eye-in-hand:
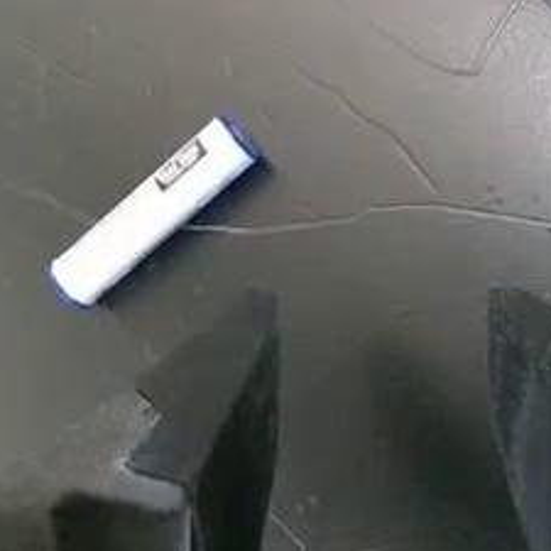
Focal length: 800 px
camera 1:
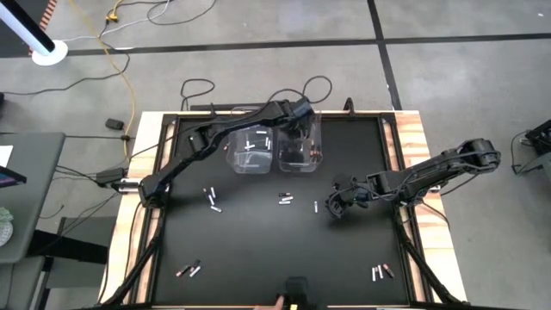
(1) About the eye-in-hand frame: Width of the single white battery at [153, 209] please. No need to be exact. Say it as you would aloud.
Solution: eleven millimetres
